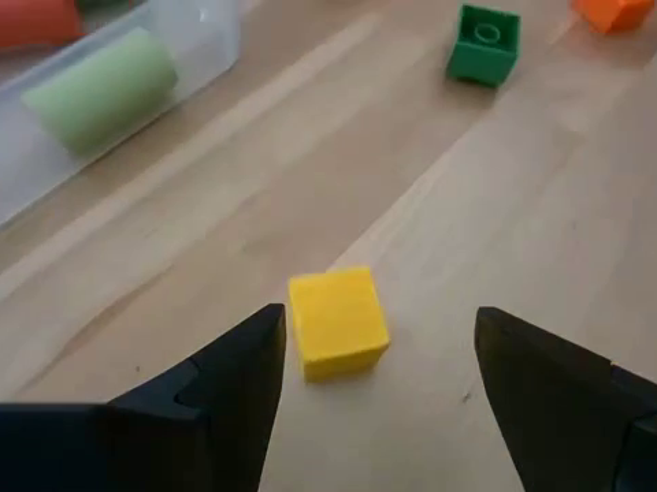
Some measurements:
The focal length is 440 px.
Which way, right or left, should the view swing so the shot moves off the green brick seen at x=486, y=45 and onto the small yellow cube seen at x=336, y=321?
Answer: Left.
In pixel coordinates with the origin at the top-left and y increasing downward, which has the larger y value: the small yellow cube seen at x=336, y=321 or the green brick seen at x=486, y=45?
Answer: The small yellow cube.
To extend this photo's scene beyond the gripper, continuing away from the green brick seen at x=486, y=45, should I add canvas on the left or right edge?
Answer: Left.
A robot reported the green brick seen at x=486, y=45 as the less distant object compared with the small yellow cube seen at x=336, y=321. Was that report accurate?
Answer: No.
